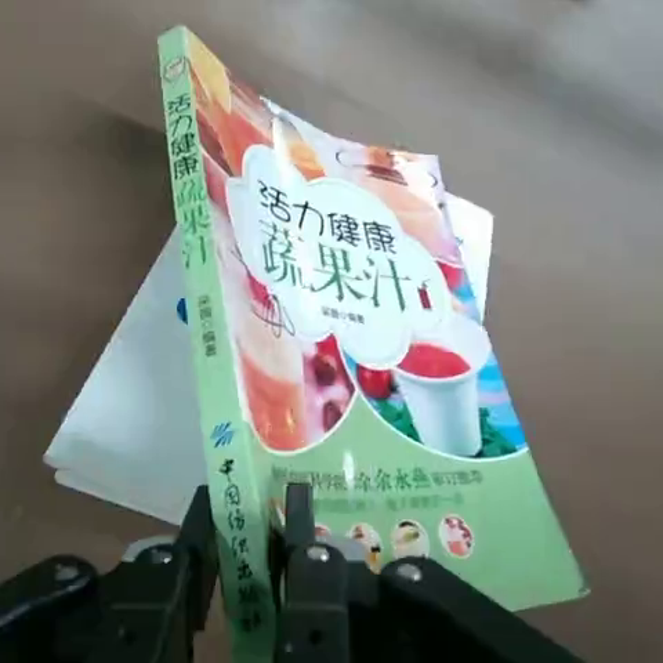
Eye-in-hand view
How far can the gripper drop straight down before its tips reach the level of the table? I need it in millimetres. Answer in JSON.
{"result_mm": 92}

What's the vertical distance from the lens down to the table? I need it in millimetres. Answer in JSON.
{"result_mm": 246}

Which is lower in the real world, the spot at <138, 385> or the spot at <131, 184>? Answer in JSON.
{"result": "spot at <131, 184>"}

